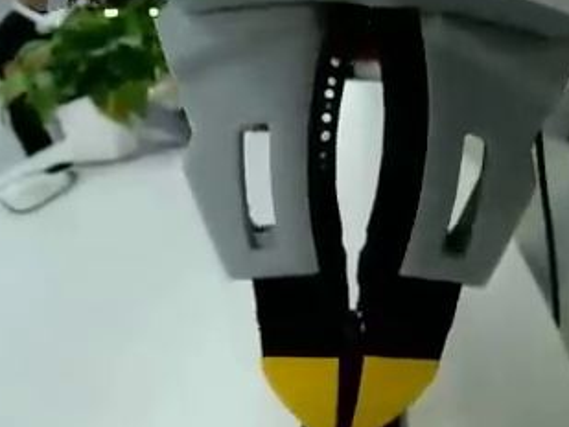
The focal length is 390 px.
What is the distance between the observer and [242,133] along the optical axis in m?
0.078

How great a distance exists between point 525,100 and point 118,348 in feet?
0.719

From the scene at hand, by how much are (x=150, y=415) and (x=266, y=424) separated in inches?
2.23

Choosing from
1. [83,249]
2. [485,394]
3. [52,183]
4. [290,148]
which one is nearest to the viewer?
[290,148]

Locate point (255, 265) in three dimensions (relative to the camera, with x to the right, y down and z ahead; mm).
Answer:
(-6, 11, 86)

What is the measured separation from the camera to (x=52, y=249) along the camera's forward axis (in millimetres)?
347

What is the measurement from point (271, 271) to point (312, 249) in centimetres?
1.0

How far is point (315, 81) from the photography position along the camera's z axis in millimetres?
73

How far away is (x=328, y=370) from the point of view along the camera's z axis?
9.3 centimetres

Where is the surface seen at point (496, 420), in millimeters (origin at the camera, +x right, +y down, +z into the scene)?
(88, 82, 127)

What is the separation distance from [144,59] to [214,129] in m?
0.581

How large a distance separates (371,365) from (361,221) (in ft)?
0.725

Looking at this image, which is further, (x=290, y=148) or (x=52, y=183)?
(x=52, y=183)

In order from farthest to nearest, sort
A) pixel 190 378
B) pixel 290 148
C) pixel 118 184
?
pixel 118 184
pixel 190 378
pixel 290 148

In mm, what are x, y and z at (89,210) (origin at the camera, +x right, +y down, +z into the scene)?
(-231, -18, 426)

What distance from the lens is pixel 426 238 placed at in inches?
3.10

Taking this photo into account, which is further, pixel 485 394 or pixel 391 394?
pixel 485 394

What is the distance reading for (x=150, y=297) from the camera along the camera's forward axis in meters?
0.243

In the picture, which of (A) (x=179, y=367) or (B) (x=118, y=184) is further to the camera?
(B) (x=118, y=184)

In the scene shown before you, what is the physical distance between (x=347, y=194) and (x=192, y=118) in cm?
29.4

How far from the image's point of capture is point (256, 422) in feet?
0.478

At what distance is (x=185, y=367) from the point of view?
0.181 metres

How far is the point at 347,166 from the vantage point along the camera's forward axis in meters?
0.437
